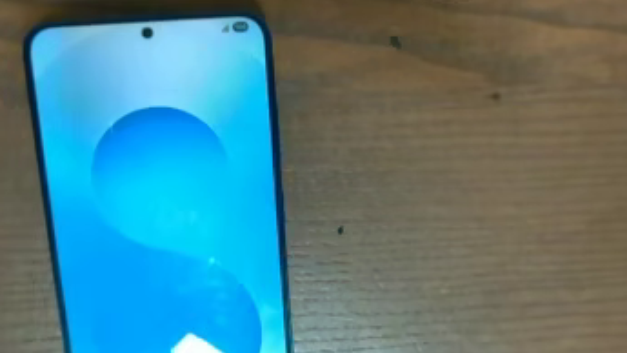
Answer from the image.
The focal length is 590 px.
Please tell me the depth of pixel x=46, y=131 as seen from the camera. In cm, please.
18.4

Length of the straight line joining pixel x=562, y=131 and pixel x=4, y=146? In cm, please.
19.3

depth from camera for pixel x=4, y=146
In cm, please.
19.1

Work out how far pixel x=562, y=131 is from the camera's viewpoint. In cm, please.
21.6

If I'm looking through this camera, how far away is pixel x=269, y=228? In cm, please.
19.6

distance pixel x=269, y=228 and pixel x=382, y=201
In cm, please.
4.2

